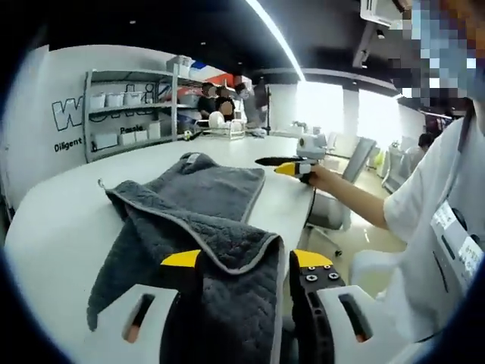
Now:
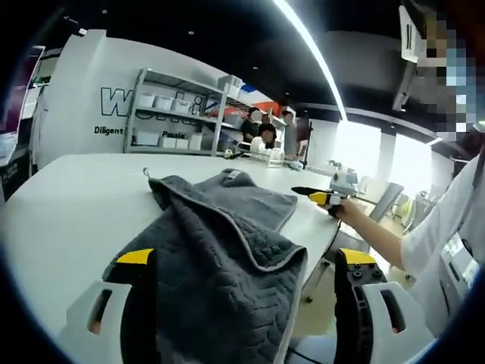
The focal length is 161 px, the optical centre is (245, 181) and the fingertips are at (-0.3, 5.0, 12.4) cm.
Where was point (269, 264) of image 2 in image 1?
[241, 263]
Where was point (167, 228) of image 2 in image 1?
[129, 246]
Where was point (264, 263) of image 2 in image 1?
[235, 265]
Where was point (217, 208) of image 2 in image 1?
[169, 214]
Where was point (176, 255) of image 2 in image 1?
[143, 277]
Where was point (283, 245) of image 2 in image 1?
[252, 237]
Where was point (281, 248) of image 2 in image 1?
[251, 241]
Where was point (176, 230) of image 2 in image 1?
[138, 245]
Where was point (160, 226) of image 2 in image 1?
[122, 246]
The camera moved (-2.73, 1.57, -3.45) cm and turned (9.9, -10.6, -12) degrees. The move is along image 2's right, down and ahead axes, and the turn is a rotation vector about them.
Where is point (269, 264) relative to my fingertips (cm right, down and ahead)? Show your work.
Same point in image 1: (241, 263)
Lens distortion: small
Without the rotation = (241, 263) rotated by (-9.9, 10.6, 12) degrees = (250, 302)
Shift in y = 302 − 264 = 38 px
Pixels from centre = 302 − 181 = 121 px
Depth = (focal length × move down − pixels from centre × move ahead) / shift = (161 × 1.57 − 121 × (-3.45)) / 38 = (252.77 − (-417.45)) / 38 = 670.22 / 38 = 17.6 cm
Right of the camera ≈ 2.9 cm
Down from the camera ≈ 10.0 cm
Offset = (right, down, depth) − fingertips = (2.9, 10.0, 17.6) − (-0.3, 5.0, 12.4) = (3.2, 5.0, 5.2) cm
Between the fingers? no
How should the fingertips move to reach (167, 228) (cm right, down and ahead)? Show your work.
Same point in image 1: (129, 246)
Lens distortion: too large to triangulate
Estimated depth ≈ 20.1 cm
Right of the camera ≈ -11.0 cm
Down from the camera ≈ 6.6 cm
Offset = (right, down, depth) − fingertips = (-11.0, 6.6, 20.1) − (-0.3, 5.0, 12.4) = (-10.7, 1.6, 7.7) cm
Between the fingers? no
